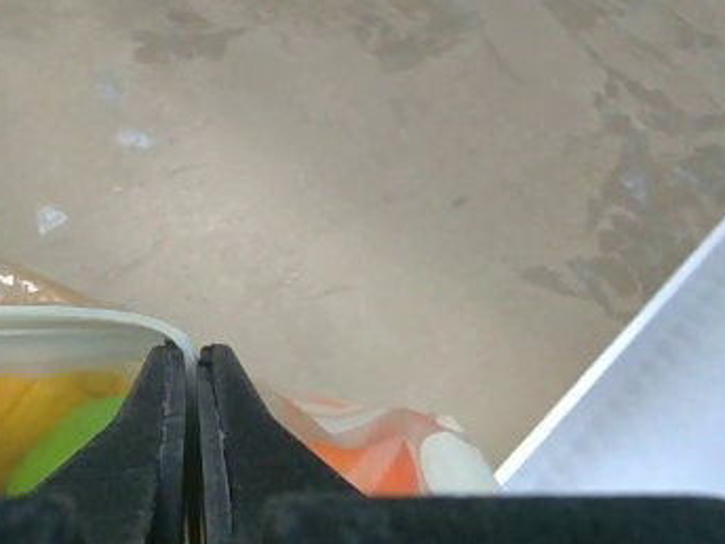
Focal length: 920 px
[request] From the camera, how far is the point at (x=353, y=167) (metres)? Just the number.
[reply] 0.539
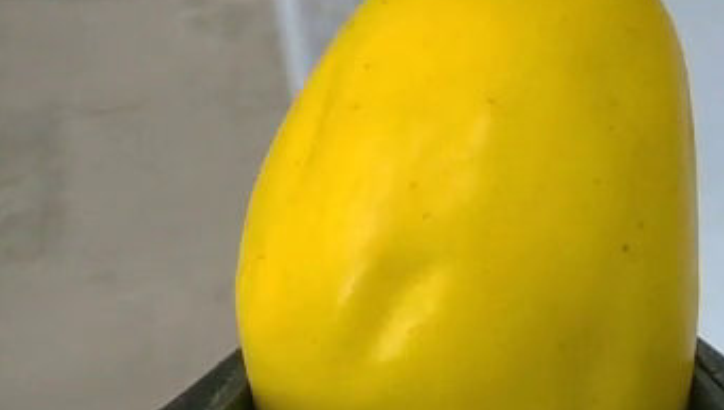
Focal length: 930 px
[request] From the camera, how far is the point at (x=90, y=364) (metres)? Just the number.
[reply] 0.451
